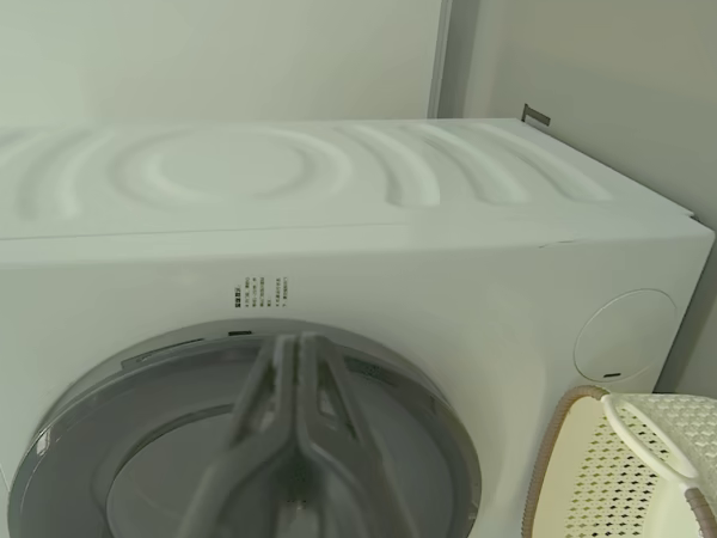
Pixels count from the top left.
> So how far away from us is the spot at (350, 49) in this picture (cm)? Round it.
101 cm
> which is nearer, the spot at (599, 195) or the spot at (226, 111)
the spot at (599, 195)
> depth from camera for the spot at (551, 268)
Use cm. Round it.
53 cm
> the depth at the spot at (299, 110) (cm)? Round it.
104 cm
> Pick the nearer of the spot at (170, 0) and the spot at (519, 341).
the spot at (519, 341)
